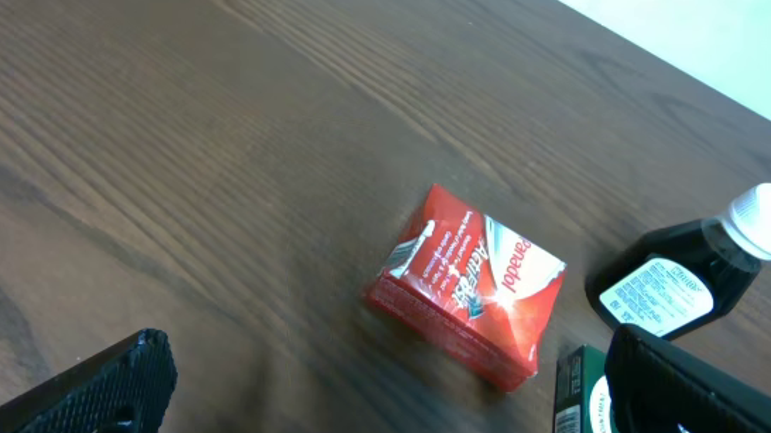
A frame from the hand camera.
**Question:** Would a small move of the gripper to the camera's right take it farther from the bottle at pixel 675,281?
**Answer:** no

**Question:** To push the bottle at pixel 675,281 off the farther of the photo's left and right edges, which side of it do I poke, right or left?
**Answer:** right

